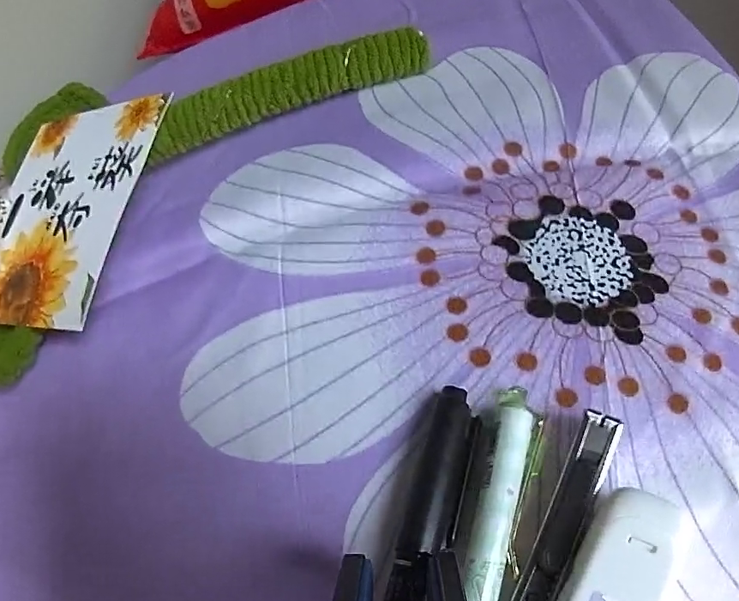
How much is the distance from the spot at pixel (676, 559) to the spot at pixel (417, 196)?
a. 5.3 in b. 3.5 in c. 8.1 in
a
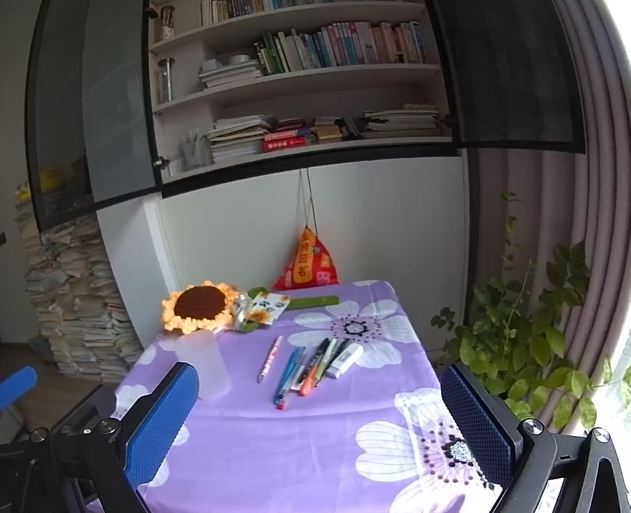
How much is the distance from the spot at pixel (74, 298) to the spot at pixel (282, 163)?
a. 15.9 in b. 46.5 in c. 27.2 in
b
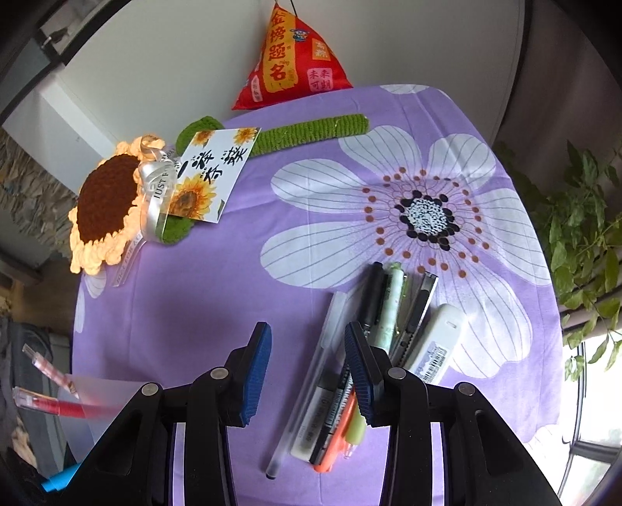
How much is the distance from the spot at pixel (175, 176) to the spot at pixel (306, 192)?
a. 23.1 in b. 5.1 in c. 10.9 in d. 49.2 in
b
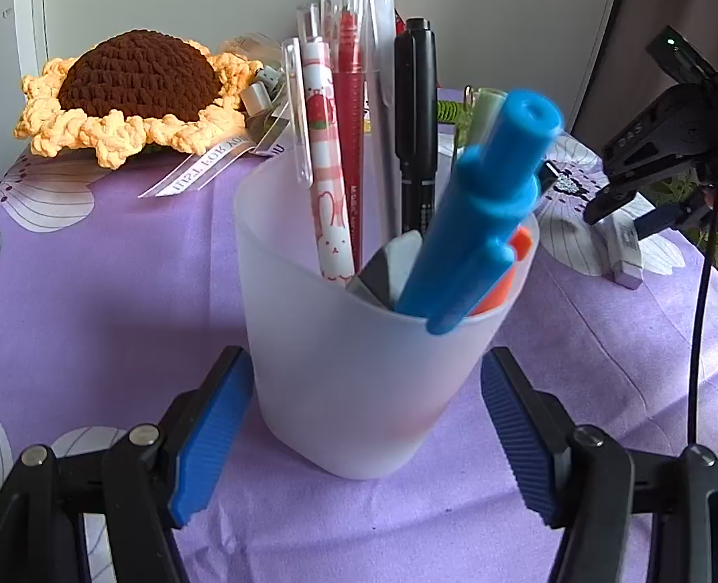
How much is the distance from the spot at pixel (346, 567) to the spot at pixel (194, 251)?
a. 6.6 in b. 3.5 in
a
